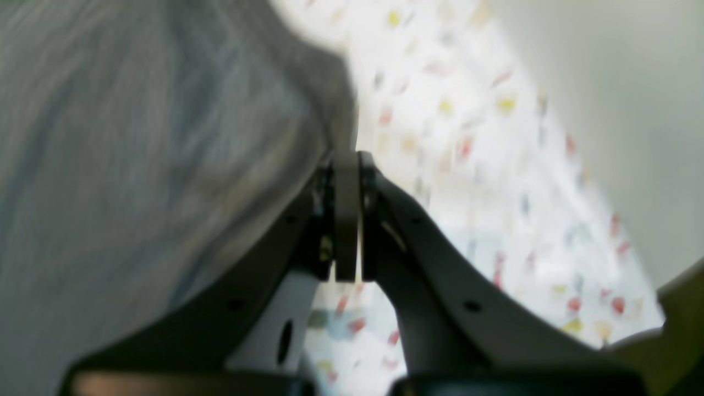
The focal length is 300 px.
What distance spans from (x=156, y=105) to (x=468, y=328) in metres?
0.22

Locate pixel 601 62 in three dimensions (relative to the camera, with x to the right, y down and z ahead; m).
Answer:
(0.166, -0.090, 0.198)

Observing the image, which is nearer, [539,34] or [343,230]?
[343,230]

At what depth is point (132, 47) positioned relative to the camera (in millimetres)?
194

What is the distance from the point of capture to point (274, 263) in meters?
0.07

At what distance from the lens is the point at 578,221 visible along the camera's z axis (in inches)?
7.91

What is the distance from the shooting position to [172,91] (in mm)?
194

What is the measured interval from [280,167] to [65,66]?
0.16 metres

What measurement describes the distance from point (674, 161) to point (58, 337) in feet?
1.44

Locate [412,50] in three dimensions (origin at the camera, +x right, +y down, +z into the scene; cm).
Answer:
(4.0, -9.9, 20.1)

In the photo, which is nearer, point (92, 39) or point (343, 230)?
point (343, 230)

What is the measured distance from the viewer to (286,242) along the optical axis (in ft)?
0.25

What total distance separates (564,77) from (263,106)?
19.9 cm

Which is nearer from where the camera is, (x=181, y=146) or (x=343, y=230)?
(x=343, y=230)

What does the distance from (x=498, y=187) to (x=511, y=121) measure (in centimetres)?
4.5

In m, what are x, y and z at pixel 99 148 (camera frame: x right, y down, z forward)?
(-0.170, -0.033, 0.201)

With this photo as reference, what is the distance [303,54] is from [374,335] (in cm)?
19.5

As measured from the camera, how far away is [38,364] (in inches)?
8.24

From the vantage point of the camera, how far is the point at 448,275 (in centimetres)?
6.5

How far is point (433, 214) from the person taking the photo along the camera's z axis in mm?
205

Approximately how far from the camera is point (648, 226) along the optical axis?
20.0 centimetres
